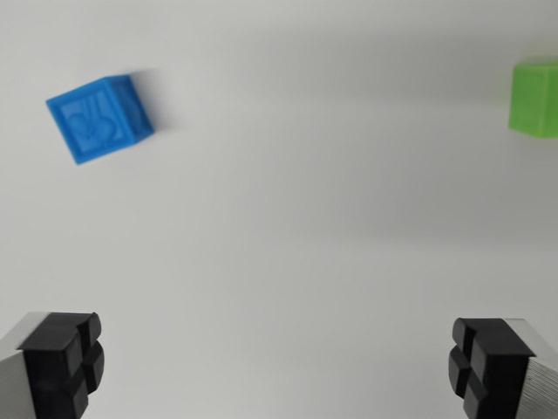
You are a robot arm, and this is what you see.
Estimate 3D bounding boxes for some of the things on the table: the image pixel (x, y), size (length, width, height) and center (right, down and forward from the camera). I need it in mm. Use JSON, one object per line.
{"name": "blue cube", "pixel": [102, 116], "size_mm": [57, 53, 51], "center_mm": [-145, -78, 377]}

